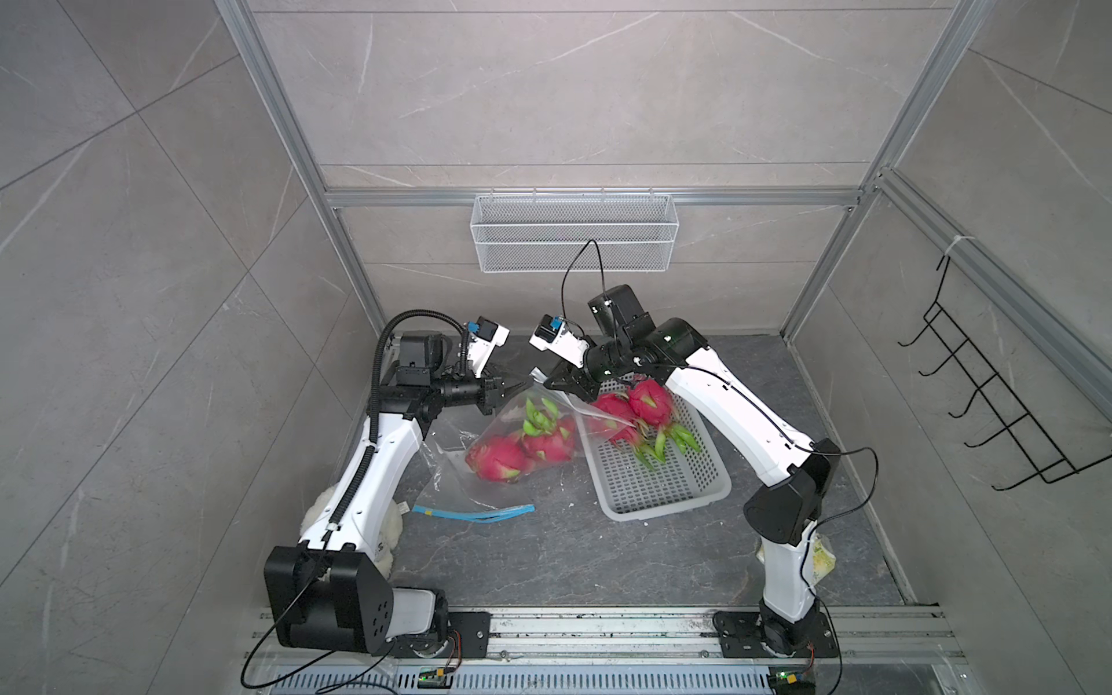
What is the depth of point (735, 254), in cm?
106.4
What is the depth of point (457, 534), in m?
0.870
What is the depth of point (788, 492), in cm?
46.6
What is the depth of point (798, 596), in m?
0.606
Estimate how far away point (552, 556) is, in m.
0.841
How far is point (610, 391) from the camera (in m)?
0.952
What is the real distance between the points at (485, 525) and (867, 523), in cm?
83.4
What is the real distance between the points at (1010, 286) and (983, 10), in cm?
46.1
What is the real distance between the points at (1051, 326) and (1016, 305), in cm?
5.4
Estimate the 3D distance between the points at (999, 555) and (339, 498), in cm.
97.6
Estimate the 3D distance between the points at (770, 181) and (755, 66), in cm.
23.5
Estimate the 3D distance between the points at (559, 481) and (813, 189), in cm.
85.4
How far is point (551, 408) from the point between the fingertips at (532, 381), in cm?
9.1
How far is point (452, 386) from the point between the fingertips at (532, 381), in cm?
14.6
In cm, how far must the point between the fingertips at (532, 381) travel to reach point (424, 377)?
19.4
